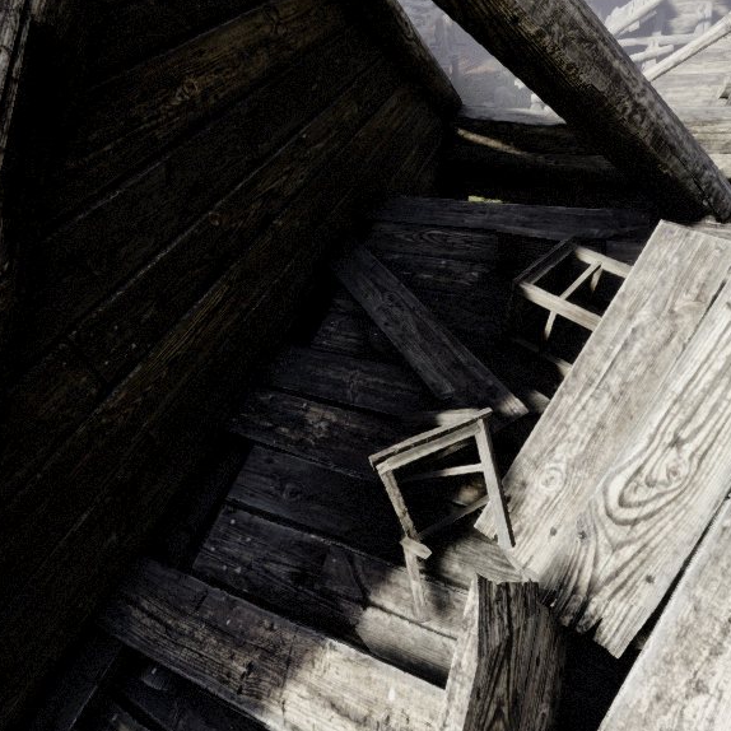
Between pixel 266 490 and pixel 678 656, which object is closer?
pixel 678 656

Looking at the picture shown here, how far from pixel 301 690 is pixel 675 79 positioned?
19956mm

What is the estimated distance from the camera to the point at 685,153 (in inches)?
112

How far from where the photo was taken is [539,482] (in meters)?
1.90

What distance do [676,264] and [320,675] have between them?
2.57 meters

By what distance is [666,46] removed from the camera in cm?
1811

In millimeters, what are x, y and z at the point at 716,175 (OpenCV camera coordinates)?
(2748, -1494, 3092)

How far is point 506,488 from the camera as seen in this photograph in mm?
1955

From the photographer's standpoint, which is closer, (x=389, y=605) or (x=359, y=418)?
(x=389, y=605)

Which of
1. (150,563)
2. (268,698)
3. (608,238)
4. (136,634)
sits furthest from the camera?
(608,238)

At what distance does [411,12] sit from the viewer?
65.5 ft

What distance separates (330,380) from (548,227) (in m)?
2.29

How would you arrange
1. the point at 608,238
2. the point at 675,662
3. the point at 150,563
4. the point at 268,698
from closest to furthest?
the point at 675,662 < the point at 268,698 < the point at 150,563 < the point at 608,238

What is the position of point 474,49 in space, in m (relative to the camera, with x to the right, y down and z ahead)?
(9.18, -26.64, 33.16)

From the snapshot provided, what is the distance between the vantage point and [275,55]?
2478mm

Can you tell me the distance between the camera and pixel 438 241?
11.8 ft

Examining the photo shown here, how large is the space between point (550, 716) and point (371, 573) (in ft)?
2.99

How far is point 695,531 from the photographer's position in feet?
5.08

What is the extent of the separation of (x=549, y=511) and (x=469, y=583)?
0.58 m

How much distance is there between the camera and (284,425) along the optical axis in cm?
273

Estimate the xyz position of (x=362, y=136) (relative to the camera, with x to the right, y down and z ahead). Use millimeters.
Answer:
(-26, -2087, 3638)

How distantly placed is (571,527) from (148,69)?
276 cm

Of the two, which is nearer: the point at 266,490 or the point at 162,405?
the point at 162,405
